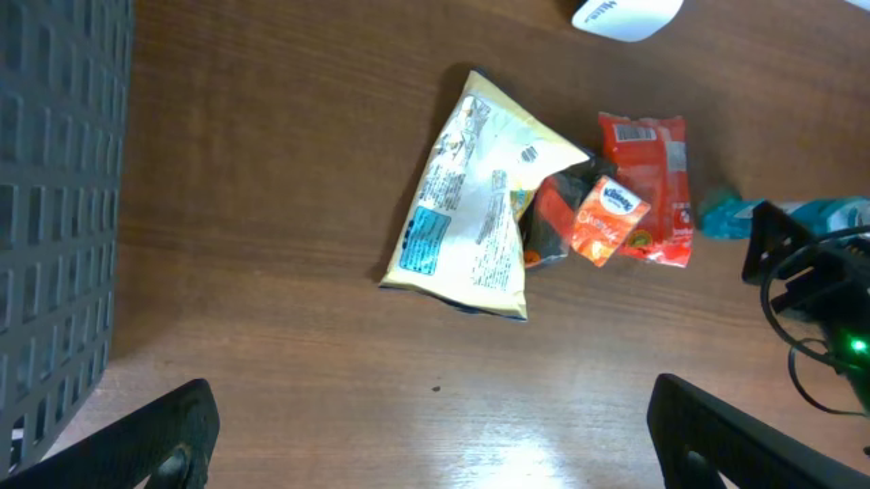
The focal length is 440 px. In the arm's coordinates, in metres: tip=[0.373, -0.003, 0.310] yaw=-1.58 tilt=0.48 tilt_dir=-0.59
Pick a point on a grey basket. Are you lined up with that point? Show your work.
Grey basket: pixel (64, 35)
Spot straight below the gripper: (340, 259)
Offset right in the picture ≈ -0.145 m
Offset up in the picture ≈ 0.130 m
Picture right, in the arm's axes = (cos(yaw), sin(yaw)) = (cos(-1.58), sin(-1.58)) = (-0.009, -1.000)
Picture up, in the arm's axes = (-sin(yaw), cos(yaw)) = (1.000, -0.009)
Move = offset right × picture right + offset up × picture up = -0.145 × (-0.009, -1.000) + 0.130 × (1.000, -0.009) = (0.131, 0.144) m
Target = tip + move = (0.373, -0.003) + (0.131, 0.144) = (0.504, 0.141) m
Distance to move = √(0.131² + 0.144²) = 0.195 m
Lined up (within 0.02 m)? 0.195 ≥ 0.02, so no
